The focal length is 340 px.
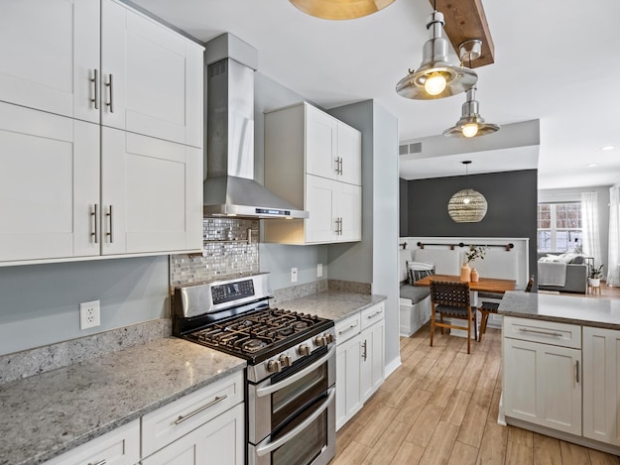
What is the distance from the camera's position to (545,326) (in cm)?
239

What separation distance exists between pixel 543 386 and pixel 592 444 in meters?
0.46

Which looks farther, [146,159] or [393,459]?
[393,459]

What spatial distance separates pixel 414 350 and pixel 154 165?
12.5ft

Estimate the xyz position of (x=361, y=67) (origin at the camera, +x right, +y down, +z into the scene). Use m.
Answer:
(0.39, -1.24, 2.59)

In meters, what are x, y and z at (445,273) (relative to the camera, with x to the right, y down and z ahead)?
(2.43, 0.73, 6.15)

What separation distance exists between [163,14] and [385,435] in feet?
10.2

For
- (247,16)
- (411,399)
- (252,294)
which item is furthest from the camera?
(411,399)

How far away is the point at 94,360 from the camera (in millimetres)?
1624

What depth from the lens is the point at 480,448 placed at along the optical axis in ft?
7.79

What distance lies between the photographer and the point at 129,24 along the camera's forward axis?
1.49 metres

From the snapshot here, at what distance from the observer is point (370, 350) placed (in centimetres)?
284

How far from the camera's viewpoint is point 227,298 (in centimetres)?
222

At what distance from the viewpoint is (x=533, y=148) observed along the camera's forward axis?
4045 mm

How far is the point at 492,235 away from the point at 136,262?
587 centimetres

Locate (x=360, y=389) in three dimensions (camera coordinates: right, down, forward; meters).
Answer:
(0.40, 1.23, 2.71)

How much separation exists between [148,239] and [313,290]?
75.1 inches

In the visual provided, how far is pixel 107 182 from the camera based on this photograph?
1406 millimetres

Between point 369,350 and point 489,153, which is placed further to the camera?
point 489,153

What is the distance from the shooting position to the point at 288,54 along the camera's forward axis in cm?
240

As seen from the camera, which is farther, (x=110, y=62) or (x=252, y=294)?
(x=252, y=294)

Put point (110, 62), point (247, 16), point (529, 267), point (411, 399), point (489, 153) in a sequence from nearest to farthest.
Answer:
1. point (110, 62)
2. point (247, 16)
3. point (411, 399)
4. point (489, 153)
5. point (529, 267)

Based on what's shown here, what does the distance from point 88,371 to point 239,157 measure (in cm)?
138
